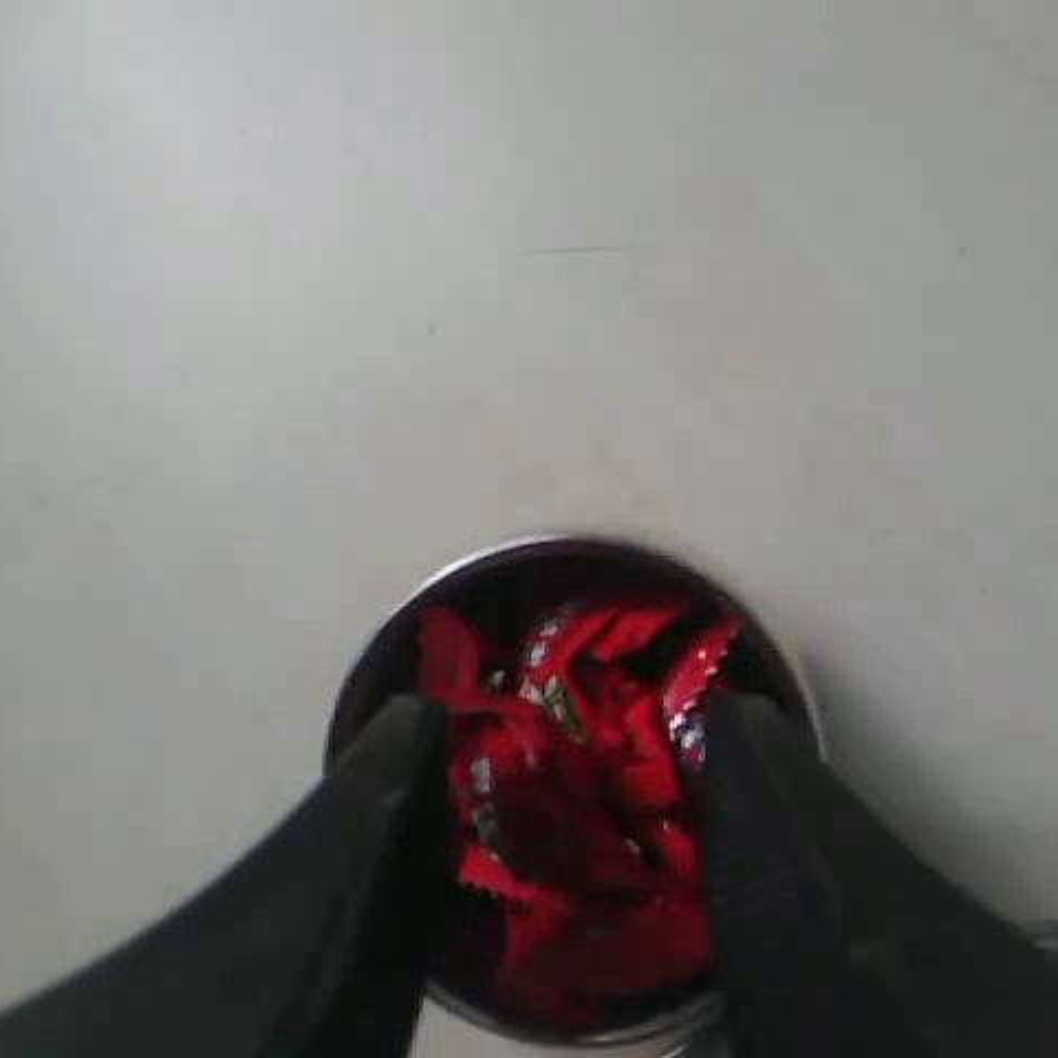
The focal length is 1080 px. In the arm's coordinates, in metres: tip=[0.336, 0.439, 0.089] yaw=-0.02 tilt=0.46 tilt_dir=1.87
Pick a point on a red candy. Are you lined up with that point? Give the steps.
Red candy: pixel (578, 843)
Where the gripper would land: (612, 726)
Offset right in the picture: about -0.004 m
Offset up in the picture: about -0.016 m
Picture right, in the arm's axes = (cos(yaw), sin(yaw)) = (cos(-0.02), sin(-0.02)) = (1.000, -0.020)
Picture up, in the arm's axes = (-sin(yaw), cos(yaw)) = (0.020, 1.000)
Move = offset right * picture right + offset up * picture up = -0.004 * (1.000, -0.020) + (-0.016) * (0.020, 1.000) = (-0.004, -0.016) m
Target = tip + move = (0.336, 0.439) + (-0.004, -0.016) = (0.332, 0.423) m
Length of the move = sqrt((-0.004)^2 + (-0.016)^2) = 0.016 m
Lined up (within 0.02 m)? 0.016 < 0.02, so yes
